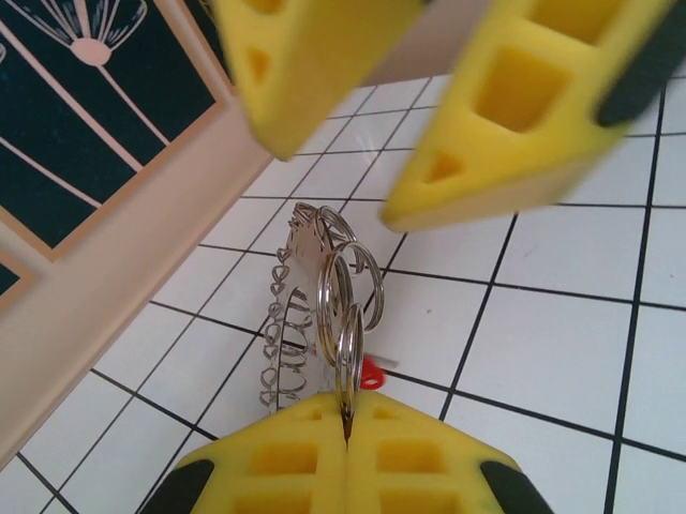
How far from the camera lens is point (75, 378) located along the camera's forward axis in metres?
0.49

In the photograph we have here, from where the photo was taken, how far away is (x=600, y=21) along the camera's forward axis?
0.06 meters

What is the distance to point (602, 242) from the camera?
1.098 feet

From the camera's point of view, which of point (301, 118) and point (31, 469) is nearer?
point (301, 118)

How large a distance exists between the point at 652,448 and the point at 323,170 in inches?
18.49

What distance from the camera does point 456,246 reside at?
395mm

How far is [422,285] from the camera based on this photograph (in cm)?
37.8

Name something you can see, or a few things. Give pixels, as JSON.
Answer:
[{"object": "keyring", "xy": [341, 281]}]

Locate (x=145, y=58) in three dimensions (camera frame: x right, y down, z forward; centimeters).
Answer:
(-25.3, -26.0, 54.3)

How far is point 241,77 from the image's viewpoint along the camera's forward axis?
8.0 centimetres

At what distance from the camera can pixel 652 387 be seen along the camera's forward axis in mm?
252

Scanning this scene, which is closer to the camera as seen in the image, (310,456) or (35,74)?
(310,456)

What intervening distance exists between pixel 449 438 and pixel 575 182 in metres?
0.05

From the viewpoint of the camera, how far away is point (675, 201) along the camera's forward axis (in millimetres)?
334

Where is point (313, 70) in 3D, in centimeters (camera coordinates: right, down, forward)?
(-0.5, -3.8, 8.4)

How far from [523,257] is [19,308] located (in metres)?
0.52

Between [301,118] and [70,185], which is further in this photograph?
[70,185]

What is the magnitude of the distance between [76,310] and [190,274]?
137 millimetres
